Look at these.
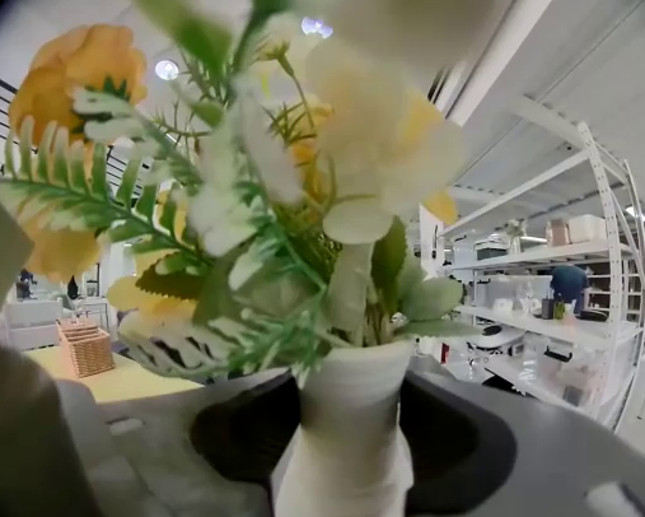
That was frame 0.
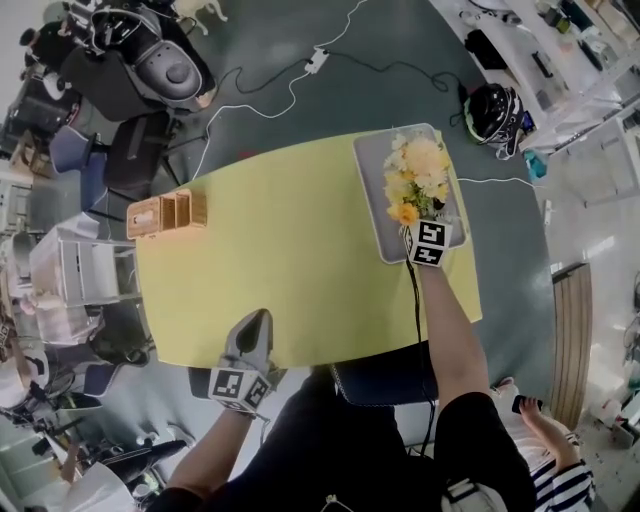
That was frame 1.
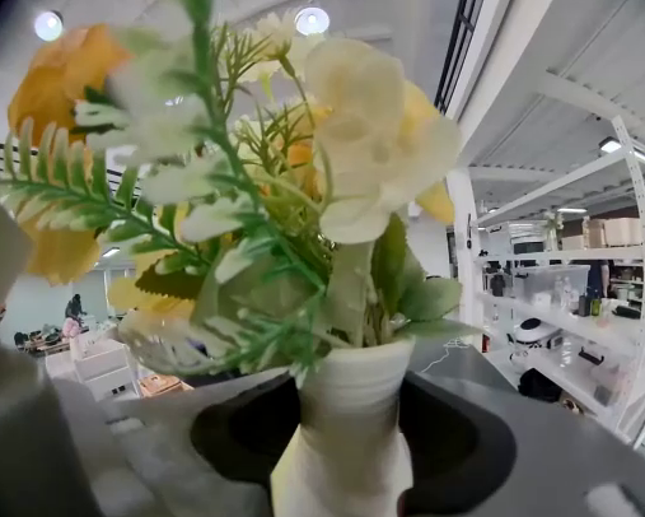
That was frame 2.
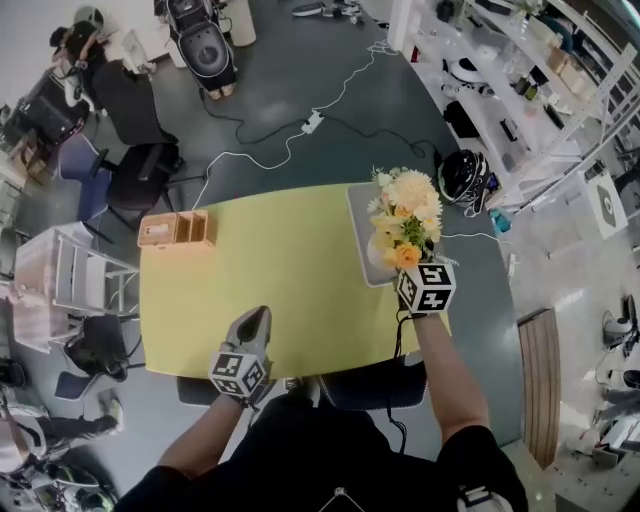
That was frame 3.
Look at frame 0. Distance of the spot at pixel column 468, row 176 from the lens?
242 centimetres.

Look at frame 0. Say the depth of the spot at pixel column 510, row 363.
89 centimetres.

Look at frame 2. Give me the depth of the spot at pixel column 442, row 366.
167 centimetres.

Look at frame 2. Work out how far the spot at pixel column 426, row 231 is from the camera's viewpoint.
529 centimetres.

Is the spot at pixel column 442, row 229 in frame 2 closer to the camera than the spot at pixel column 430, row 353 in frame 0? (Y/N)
N.

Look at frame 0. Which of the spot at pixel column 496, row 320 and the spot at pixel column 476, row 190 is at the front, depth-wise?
The spot at pixel column 496, row 320.

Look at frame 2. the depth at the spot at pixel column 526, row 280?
105 centimetres.

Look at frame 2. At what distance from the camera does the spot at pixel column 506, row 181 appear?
233 centimetres.

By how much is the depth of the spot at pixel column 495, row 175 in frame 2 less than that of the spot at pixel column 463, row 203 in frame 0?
71 centimetres.

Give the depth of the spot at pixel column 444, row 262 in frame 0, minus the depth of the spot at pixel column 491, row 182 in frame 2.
-47 centimetres.

